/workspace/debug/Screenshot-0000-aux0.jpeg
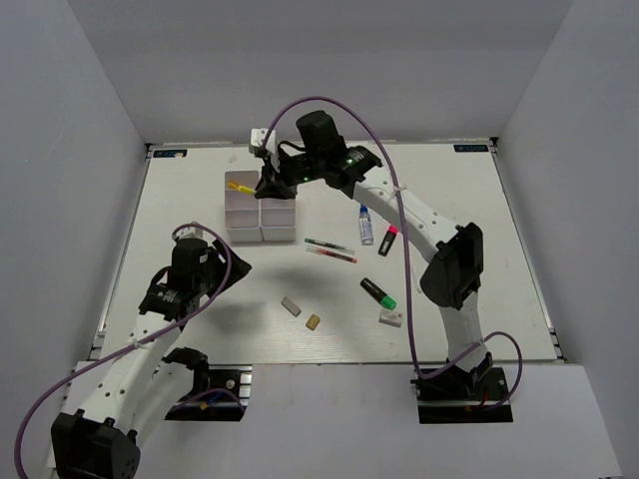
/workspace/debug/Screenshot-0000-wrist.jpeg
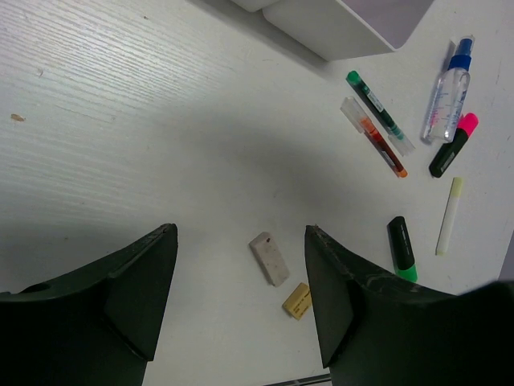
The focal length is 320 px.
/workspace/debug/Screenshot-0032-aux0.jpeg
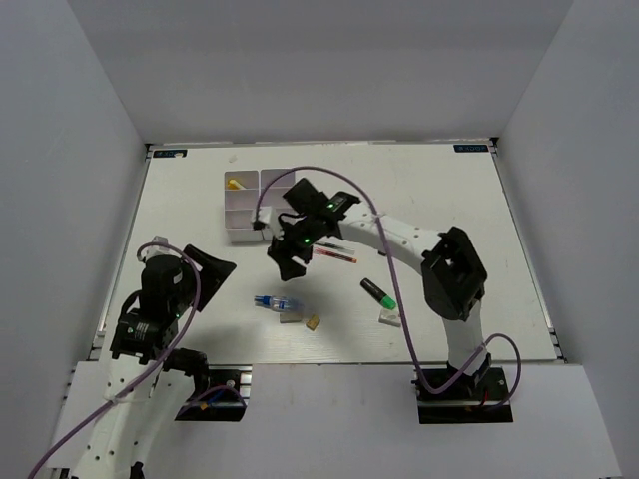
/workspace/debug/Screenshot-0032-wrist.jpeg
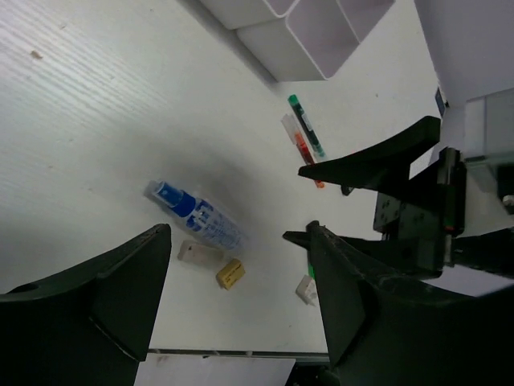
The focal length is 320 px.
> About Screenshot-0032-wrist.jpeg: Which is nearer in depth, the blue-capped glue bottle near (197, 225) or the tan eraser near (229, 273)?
The blue-capped glue bottle is closer to the camera.
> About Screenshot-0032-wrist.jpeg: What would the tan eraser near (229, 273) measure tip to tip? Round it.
Around 4 centimeters, longest side.
